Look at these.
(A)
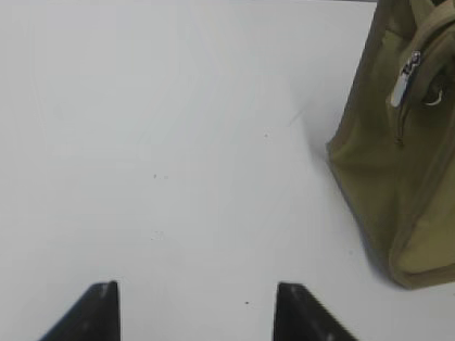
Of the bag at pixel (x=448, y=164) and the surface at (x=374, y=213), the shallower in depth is the bag at pixel (x=448, y=164).
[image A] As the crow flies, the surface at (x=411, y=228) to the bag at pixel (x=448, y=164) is 0.053 m.
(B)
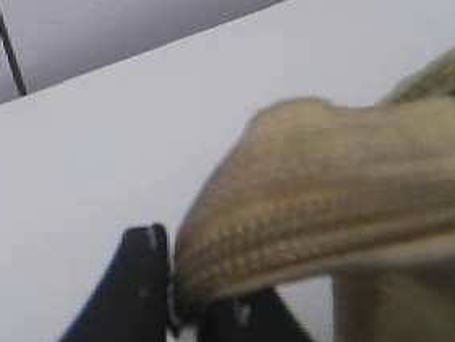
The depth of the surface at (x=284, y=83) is 0.473 m.
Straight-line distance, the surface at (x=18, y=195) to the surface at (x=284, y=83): 0.167 m.
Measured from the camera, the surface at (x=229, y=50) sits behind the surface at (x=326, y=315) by 0.142 m.
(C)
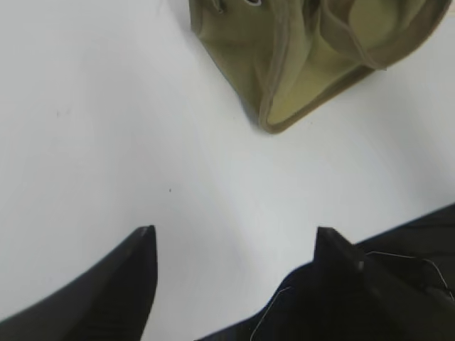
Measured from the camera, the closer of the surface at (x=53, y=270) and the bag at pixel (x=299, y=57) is the bag at pixel (x=299, y=57).
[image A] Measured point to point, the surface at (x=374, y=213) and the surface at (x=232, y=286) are 0.131 m apart.
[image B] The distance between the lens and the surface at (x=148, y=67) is 0.495 m.
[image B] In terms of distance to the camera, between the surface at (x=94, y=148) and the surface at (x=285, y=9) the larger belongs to the surface at (x=285, y=9).
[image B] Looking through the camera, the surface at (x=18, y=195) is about 0.425 m away.
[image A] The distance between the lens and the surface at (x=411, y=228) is 0.376 m.
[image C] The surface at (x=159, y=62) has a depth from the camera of 0.369 m.
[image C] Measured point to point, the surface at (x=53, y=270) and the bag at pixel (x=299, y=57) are 0.280 m apart.
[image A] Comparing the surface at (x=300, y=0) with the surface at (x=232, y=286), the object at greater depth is the surface at (x=300, y=0).
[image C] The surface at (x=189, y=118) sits 0.354 m from the camera.
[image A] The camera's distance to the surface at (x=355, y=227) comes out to 0.444 m.
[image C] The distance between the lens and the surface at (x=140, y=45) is 0.374 m.
